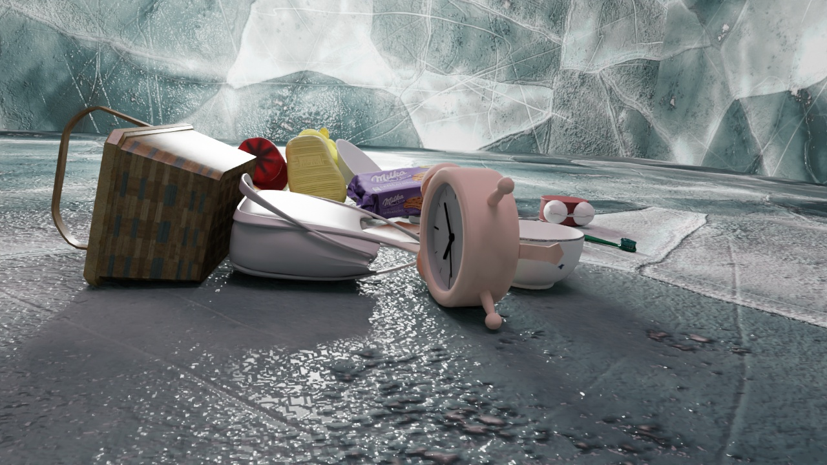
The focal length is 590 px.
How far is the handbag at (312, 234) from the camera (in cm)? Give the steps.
Opposite edges: (235, 210), (413, 264)
Real span: about 21.1 cm
Span in the image = sqrt((413 - 235)^2 + (264 - 210)^2) = 186 px
Depth = focal length * real span / span in the image = 590 * 21.1 / 186 = 66.9 cm
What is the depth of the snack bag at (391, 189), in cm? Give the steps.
Opposite edges: (348, 196), (422, 191)
Real span: about 12.3 cm
Span in the image = sqrt((422 - 348)^2 + (196 - 191)^2) = 74 px
Depth = focal length * real span / span in the image = 590 * 12.3 / 74 = 98.1 cm
